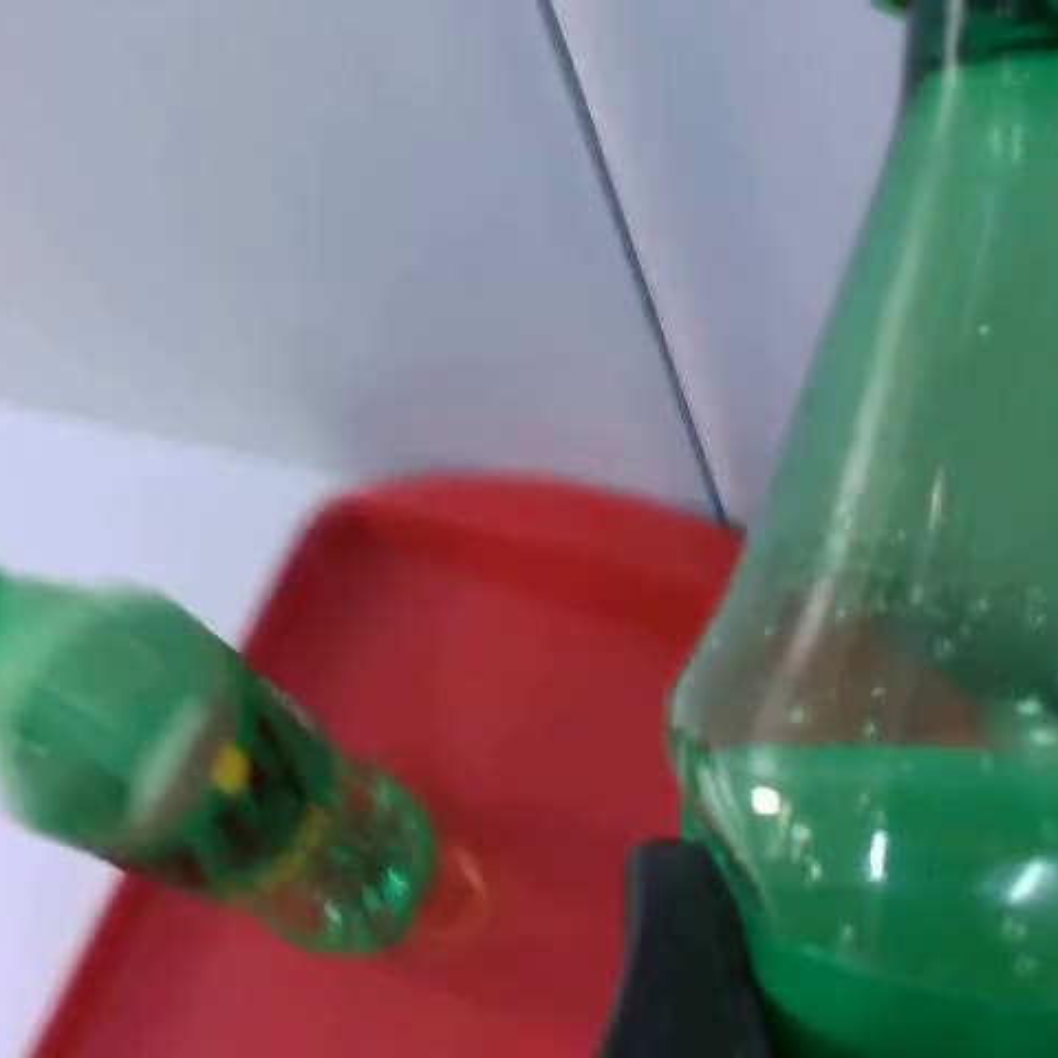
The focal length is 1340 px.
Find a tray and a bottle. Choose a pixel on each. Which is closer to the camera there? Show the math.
Tray: at (490, 633), depth ~ 51.0 cm
Bottle: at (122, 732), depth ~ 30.1 cm
Compare the depths: 30.1 < 51.0
Closer: bottle
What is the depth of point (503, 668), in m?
0.502
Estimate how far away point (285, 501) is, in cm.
57.1
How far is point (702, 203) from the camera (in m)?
0.291
